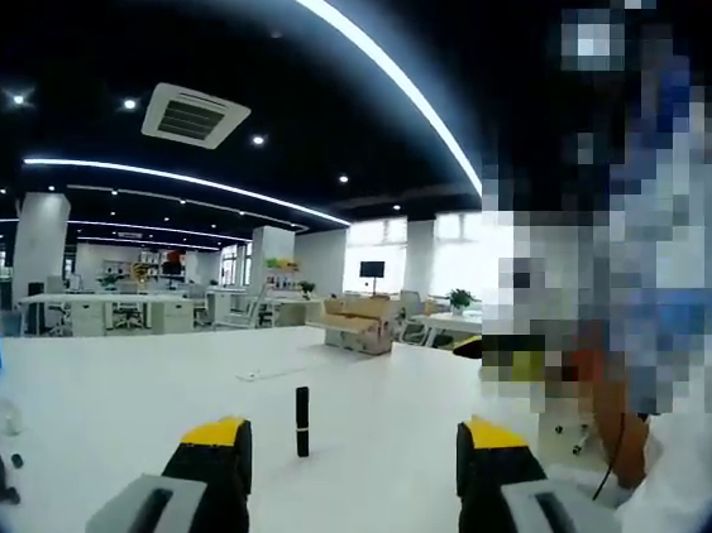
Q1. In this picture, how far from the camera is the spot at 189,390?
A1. 412 millimetres

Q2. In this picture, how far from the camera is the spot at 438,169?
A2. 3680 millimetres

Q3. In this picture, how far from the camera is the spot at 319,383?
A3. 561 millimetres

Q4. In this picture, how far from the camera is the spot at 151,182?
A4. 3512 millimetres

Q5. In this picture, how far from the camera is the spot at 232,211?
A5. 5424 millimetres

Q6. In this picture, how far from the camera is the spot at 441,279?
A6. 4672 millimetres

